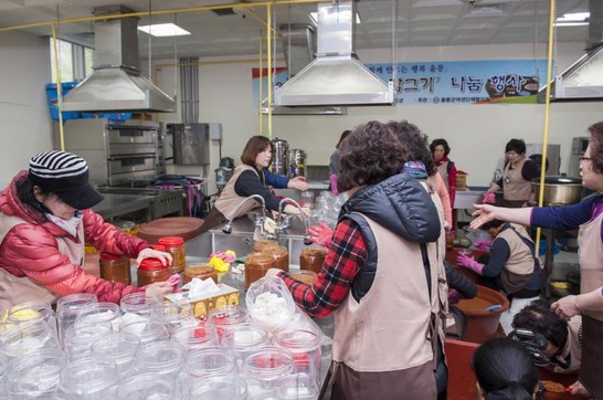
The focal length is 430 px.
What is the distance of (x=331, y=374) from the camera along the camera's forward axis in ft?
4.85

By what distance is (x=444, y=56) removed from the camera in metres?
7.18

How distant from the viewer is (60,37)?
239 inches

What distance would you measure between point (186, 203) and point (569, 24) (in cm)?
575

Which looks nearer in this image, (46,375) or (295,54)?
(46,375)

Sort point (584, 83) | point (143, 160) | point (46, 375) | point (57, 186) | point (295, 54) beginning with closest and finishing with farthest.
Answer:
point (46, 375), point (57, 186), point (584, 83), point (295, 54), point (143, 160)

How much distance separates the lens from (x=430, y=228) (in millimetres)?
1414

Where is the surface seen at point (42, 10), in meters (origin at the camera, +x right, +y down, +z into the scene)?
(-2.96, -2.17, 4.83)

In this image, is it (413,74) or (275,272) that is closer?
(275,272)

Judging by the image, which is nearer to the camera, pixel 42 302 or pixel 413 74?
pixel 42 302

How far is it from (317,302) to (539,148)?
6565mm

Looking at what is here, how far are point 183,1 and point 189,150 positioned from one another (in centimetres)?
372

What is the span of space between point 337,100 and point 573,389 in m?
2.54

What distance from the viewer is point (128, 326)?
50.3 inches

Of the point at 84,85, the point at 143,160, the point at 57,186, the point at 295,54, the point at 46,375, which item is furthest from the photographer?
the point at 143,160

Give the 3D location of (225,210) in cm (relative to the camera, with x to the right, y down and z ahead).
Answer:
(-62, 9, 350)

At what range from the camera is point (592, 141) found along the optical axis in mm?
1928

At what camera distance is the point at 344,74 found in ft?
12.5

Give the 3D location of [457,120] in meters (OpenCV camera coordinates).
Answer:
(2.66, -1.34, 7.34)

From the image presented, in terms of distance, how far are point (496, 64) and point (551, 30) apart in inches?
153

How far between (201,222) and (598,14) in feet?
12.3

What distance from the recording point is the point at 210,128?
7934 mm

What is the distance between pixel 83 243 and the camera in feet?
6.18
